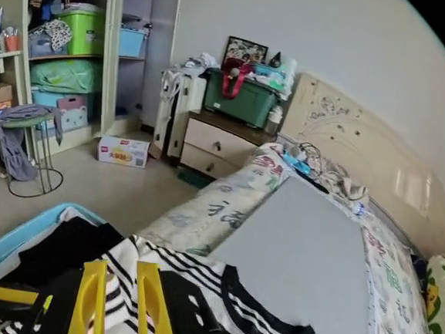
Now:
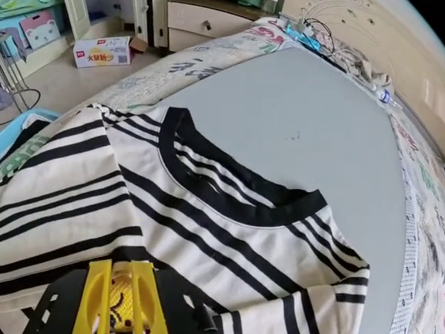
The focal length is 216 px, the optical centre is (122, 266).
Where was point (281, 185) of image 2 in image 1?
[289, 324]
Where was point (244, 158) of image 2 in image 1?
[270, 307]
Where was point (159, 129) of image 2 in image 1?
[220, 282]
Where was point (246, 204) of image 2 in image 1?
out of view
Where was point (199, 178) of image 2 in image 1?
[247, 324]
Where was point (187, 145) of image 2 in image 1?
[237, 296]
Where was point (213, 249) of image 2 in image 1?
out of view
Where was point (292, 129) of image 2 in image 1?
[294, 275]
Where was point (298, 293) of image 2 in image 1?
out of view
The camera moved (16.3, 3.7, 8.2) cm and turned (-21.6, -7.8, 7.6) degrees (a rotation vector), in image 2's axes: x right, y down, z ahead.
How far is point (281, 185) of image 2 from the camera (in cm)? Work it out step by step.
Match in image 1: (289, 324)
Lens distortion: too large to triangulate
Depth ≈ 19.3 cm
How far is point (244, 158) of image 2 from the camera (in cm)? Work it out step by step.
Match in image 1: (270, 307)
Lens distortion: too large to triangulate
Depth ≈ 21.1 cm
